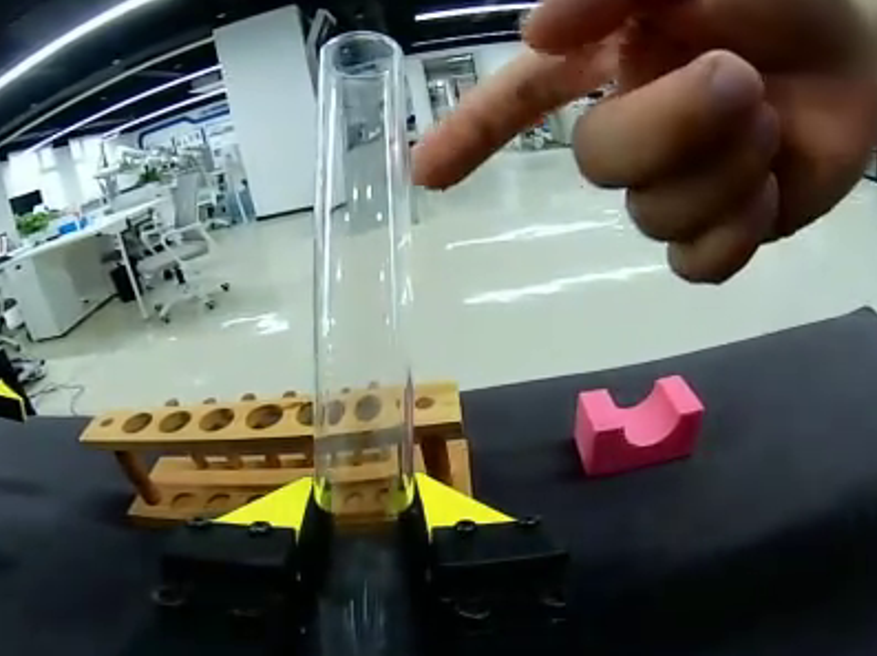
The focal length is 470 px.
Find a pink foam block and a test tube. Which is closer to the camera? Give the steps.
Pink foam block: pixel (619, 438), depth ≈ 24.5 cm
Test tube: pixel (365, 449), depth ≈ 9.3 cm
Depths: 9.3 < 24.5
Closer to the camera: test tube
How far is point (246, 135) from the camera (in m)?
4.788
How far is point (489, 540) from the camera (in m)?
0.076
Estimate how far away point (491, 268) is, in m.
2.832
